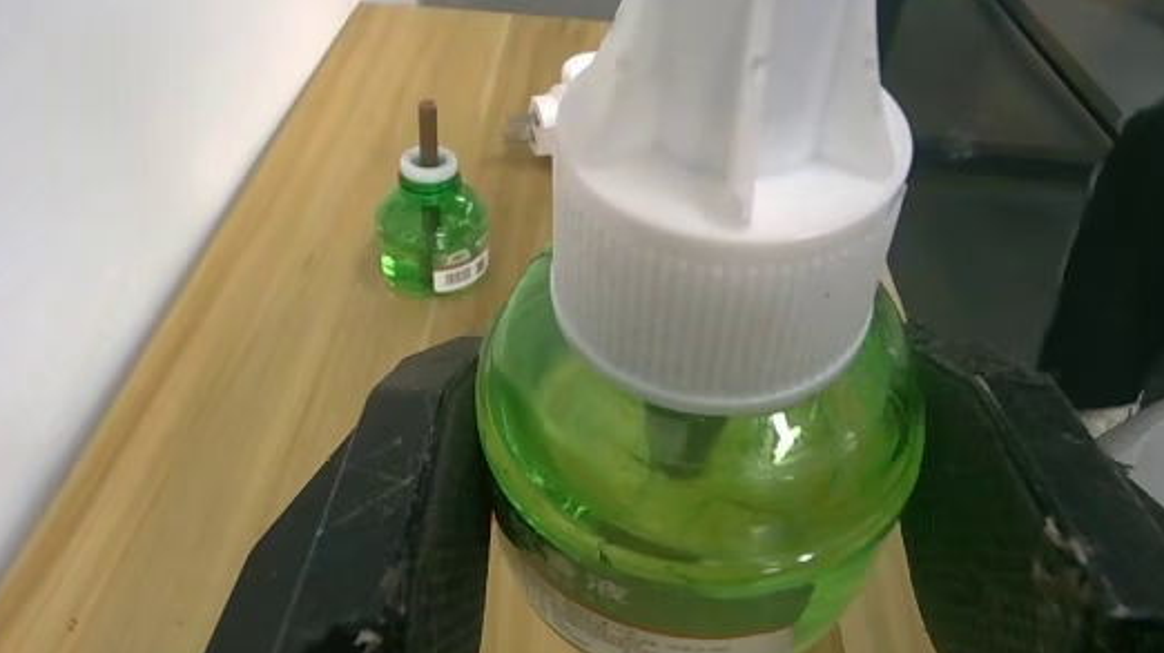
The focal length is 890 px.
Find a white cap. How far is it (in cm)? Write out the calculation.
Pixel: (736, 148)
Opposite edges: (571, 85), (883, 93)
Size in the image = sqrt((883 - 571)^2 + (93 - 85)^2) = 312 px
Physical size: about 2.2 cm
Depth = focal length * physical size / size in the image = 890 * 2.2 / 312 = 6.3 cm
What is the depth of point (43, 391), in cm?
27.4
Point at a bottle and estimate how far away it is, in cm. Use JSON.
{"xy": [701, 406], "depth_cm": 6.7}
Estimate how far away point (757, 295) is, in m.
0.06
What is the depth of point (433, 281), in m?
0.36
